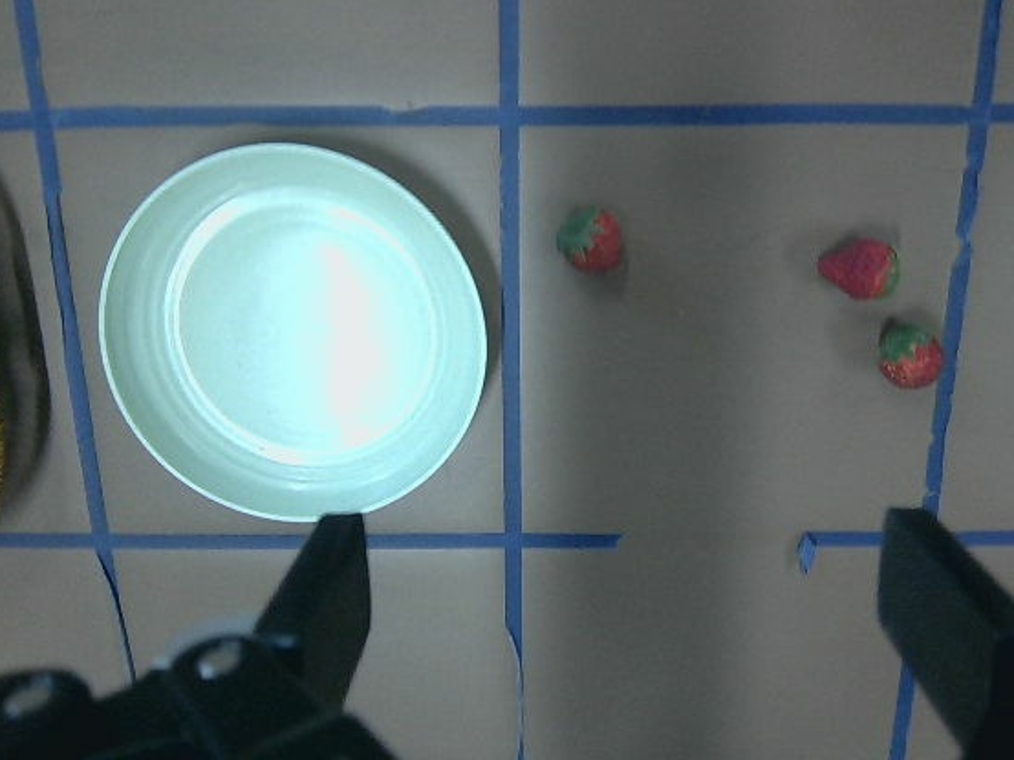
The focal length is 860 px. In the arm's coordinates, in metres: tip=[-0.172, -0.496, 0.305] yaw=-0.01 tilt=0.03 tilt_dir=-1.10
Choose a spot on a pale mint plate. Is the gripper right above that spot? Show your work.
Pale mint plate: at (291, 321)
Spot straight below the gripper: (587, 266)
Error right in the image ≈ -0.156 m
Error up in the image ≈ -0.031 m
Image right, in the arm's axes = (cos(yaw), sin(yaw)) = (cos(-0.01), sin(-0.01)) = (1.000, -0.010)
Image up, in the arm's axes = (-sin(yaw), cos(yaw)) = (0.010, 1.000)
Move = error right × image right + error up × image up = -0.156 × (1.000, -0.010) + (-0.031) × (0.010, 1.000) = (-0.156, -0.029) m
Goal = tip + move = (-0.172, -0.496) + (-0.156, -0.029) = (-0.328, -0.525) m
Length of the move = √((-0.156)² + (-0.029)²) = 0.159 m
Lined up (within 0.02 m)? 0.159 ≥ 0.02, so no
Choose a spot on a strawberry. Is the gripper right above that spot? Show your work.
Strawberry: at (861, 266)
Spot straight below the gripper: (587, 266)
Error right in the image ≈ 0.135 m
Error up in the image ≈ -0.003 m
Image right, in the arm's axes = (cos(yaw), sin(yaw)) = (cos(-0.01), sin(-0.01)) = (1.000, -0.010)
Image up, in the arm's axes = (-sin(yaw), cos(yaw)) = (0.010, 1.000)
Move = error right × image right + error up × image up = 0.135 × (1.000, -0.010) + (-0.003) × (0.010, 1.000) = (0.135, -0.004) m
Goal = tip + move = (-0.172, -0.496) + (0.135, -0.004) = (-0.037, -0.500) m
Length of the move = √(0.135² + (-0.004)²) = 0.135 m
Lined up (within 0.02 m)? 0.135 ≥ 0.02, so no
